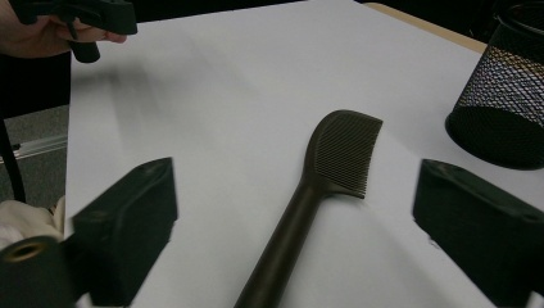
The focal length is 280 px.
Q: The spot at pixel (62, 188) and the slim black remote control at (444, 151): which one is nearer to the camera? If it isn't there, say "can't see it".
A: can't see it
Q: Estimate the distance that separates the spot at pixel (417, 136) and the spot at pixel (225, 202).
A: I'd say 180 millimetres.
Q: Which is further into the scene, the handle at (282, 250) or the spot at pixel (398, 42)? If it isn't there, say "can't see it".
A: The spot at pixel (398, 42).
